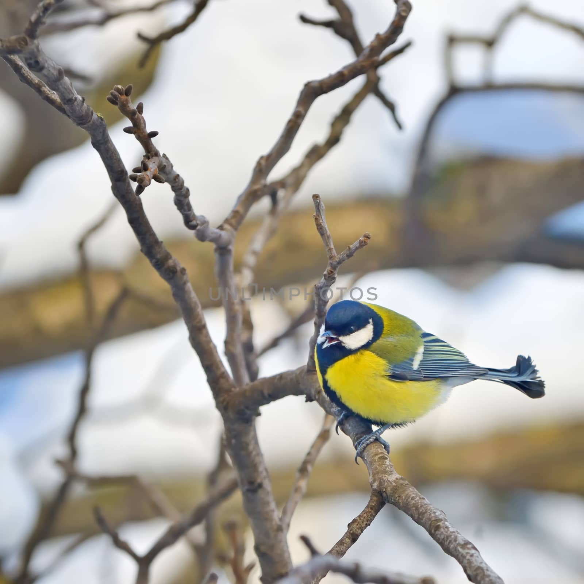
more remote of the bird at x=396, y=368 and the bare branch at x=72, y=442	The bare branch.
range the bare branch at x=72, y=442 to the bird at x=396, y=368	26 centimetres.
